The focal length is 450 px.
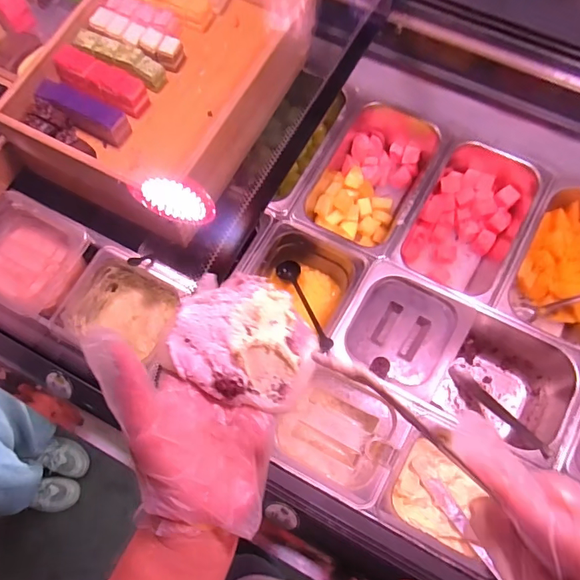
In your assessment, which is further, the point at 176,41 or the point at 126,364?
the point at 176,41

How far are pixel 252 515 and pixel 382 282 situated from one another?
1.491 ft

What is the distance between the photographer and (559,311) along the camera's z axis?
2.464 feet

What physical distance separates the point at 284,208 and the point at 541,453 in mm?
501

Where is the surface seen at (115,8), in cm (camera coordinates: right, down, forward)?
(-27.1, -41.6, 74.0)

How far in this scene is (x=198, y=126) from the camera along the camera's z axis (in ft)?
2.285

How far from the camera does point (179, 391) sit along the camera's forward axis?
0.979ft

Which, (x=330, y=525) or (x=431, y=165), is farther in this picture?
(x=431, y=165)

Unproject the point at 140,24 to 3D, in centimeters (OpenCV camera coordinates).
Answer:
(-23.0, -38.7, 73.1)

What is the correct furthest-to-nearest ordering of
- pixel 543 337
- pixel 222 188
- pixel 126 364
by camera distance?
pixel 222 188
pixel 543 337
pixel 126 364

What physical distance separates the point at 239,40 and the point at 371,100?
231 millimetres

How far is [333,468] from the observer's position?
0.618 metres

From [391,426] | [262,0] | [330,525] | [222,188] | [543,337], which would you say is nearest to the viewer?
[330,525]

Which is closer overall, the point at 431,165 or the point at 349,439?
the point at 349,439

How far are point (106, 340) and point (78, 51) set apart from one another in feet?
2.046

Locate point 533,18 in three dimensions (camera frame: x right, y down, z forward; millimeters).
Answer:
(332, -365, 733)

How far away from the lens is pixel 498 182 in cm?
81.2

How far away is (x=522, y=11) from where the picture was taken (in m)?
0.716

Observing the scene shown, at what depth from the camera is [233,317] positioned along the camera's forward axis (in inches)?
12.61

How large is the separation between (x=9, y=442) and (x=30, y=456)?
0.182m

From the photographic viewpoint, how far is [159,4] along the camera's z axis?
0.744 metres

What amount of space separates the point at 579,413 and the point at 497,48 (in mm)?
506

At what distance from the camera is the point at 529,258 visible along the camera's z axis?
2.462 feet
